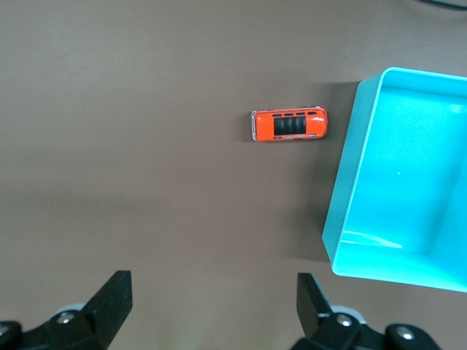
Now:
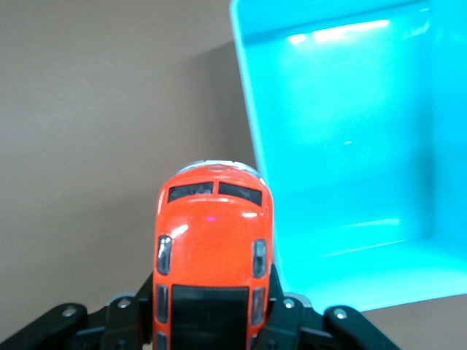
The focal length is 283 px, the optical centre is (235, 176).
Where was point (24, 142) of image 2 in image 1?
[187, 98]
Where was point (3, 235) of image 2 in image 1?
[142, 156]
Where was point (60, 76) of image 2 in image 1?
[232, 64]
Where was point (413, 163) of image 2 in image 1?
[433, 202]
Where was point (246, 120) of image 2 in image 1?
[340, 136]
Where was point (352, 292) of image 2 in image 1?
[370, 270]
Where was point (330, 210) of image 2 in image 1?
[368, 214]
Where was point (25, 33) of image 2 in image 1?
[222, 29]
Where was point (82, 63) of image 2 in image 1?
[250, 61]
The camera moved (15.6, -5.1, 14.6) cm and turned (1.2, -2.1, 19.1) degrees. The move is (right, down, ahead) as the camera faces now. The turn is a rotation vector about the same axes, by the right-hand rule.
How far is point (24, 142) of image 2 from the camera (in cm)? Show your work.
Same point in image 1: (187, 98)
Lens distortion: small
With the camera's turn undone = (187, 98) rotated by (-1.2, 2.1, -19.1) degrees = (176, 123)
Shift in x = 176 - 24 = 152 px
Pixels from centre = 176 - 235 = -59 px
Depth = (focal length · move right - pixels from centre · move ahead) / shift = (283 · 15.6 - (-59) · 14.6) / 152 = (4414.8 - (-861.4)) / 152 = 5276.2 / 152 = 34.7 cm
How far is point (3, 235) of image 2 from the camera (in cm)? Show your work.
Same point in image 1: (142, 156)
Lens distortion: small
With the camera's turn undone = (142, 156) rotated by (-1.2, 2.1, -19.1) degrees = (153, 191)
Shift in x = 153 - 3 = 150 px
Pixels from centre = 153 - 235 = -82 px
Depth = (focal length · move right - pixels from centre · move ahead) / shift = (283 · 15.6 - (-82) · 14.6) / 150 = (4414.8 - (-1197.2)) / 150 = 5612 / 150 = 37.4 cm
